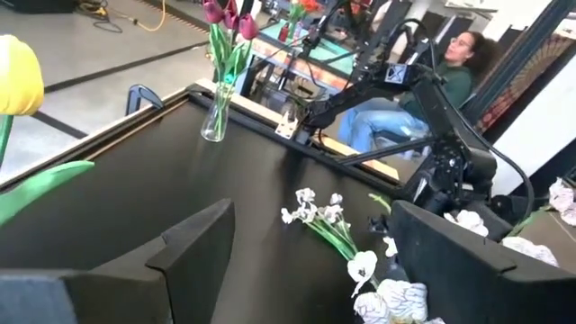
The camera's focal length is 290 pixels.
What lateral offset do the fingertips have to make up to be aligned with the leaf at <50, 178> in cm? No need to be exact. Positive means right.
-15
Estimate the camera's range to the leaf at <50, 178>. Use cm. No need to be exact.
17
